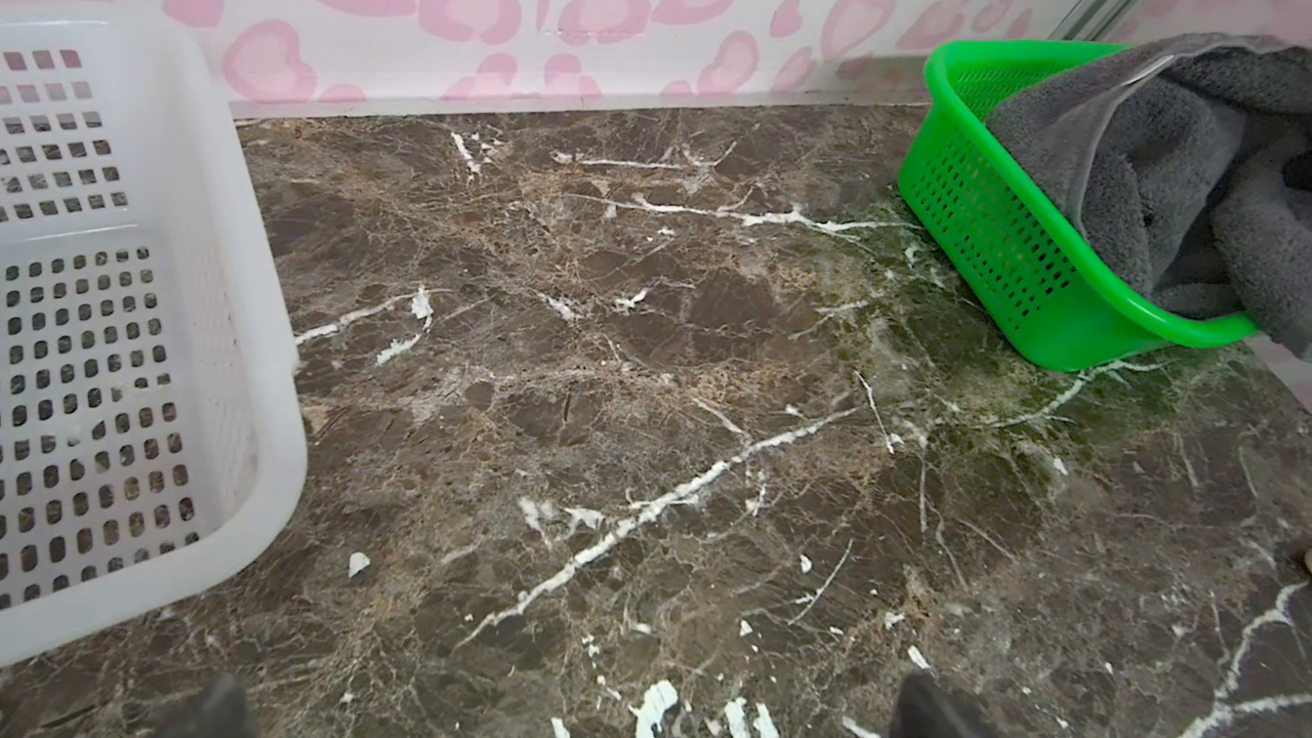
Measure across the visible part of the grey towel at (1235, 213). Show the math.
Actual size ≈ 19.5 cm
Edges: (1161, 40), (1294, 352)
Apparent size = √((1294 − 1161)² + (352 − 40)²) = 339 px
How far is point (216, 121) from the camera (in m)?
0.280
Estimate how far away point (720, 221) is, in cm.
48.3
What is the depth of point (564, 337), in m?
0.394
